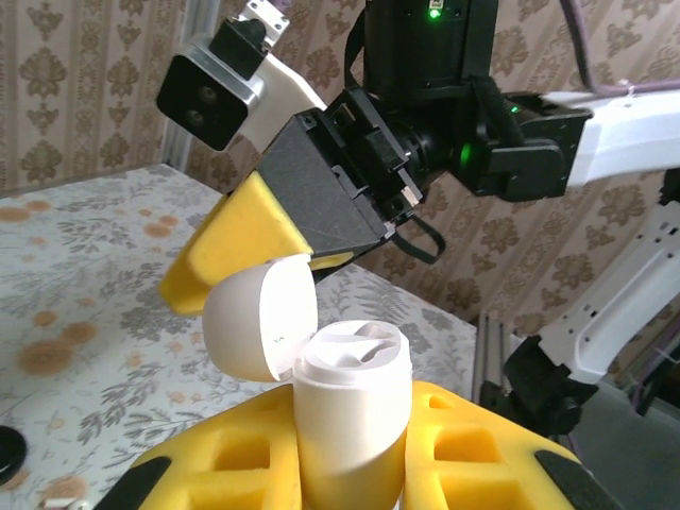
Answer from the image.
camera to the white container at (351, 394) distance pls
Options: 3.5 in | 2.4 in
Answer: 2.4 in
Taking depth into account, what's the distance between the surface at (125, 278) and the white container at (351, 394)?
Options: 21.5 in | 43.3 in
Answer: 21.5 in
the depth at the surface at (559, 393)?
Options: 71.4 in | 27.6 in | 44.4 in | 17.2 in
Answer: 17.2 in
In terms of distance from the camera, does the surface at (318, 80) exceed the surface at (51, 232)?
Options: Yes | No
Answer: Yes
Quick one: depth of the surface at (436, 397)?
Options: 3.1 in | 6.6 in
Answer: 3.1 in
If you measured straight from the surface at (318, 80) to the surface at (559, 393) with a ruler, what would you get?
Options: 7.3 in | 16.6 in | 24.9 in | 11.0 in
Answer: 24.9 in
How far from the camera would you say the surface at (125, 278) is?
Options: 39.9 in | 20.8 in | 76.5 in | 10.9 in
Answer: 20.8 in
